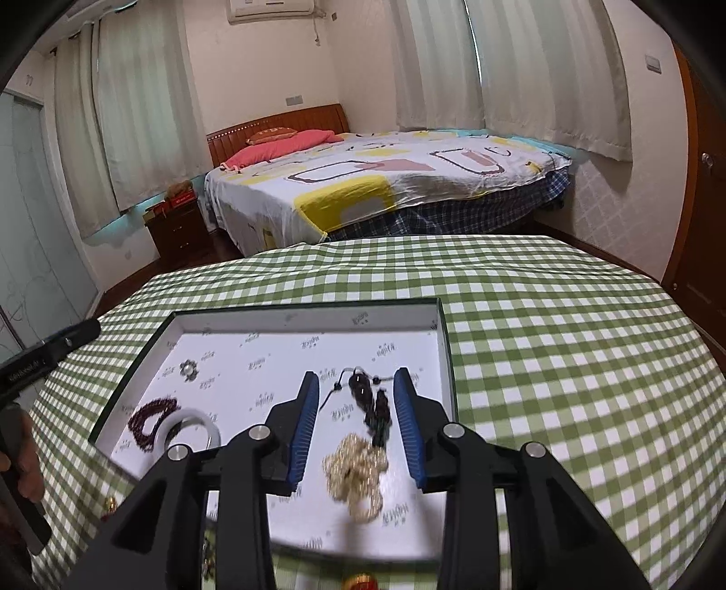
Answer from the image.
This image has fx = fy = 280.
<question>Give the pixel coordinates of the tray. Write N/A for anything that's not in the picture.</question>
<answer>[447, 359]</answer>
